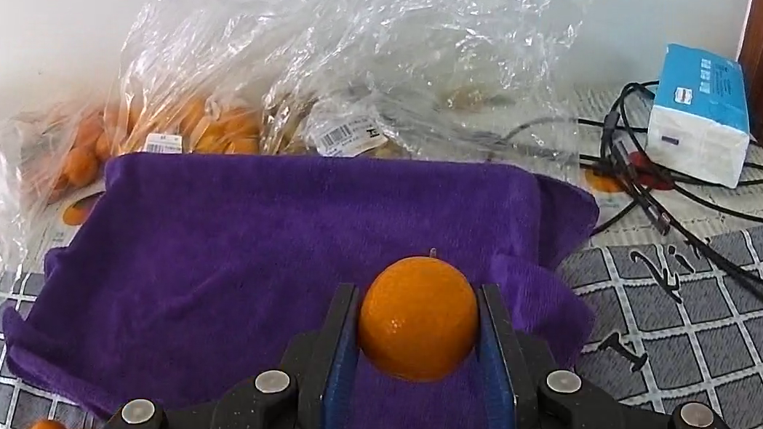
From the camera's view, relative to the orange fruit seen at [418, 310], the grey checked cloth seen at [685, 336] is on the right.
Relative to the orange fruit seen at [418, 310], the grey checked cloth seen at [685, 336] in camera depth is farther.
